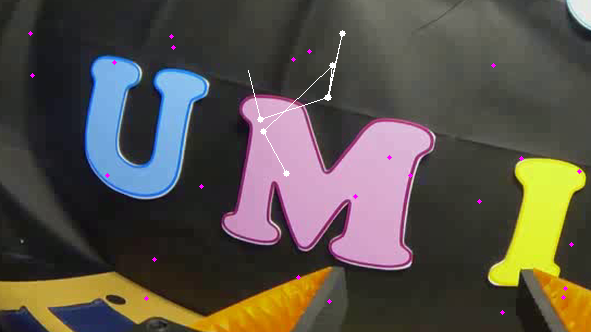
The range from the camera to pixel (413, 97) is 54.3 cm.
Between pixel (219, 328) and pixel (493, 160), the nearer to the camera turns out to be pixel (219, 328).
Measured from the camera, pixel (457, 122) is 52.3 cm away.
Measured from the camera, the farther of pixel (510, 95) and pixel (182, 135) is pixel (182, 135).
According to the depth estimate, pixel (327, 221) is 55.8 cm from the camera.
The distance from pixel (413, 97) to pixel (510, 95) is 17.9 cm.
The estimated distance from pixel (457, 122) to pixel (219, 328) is 53.3 cm.
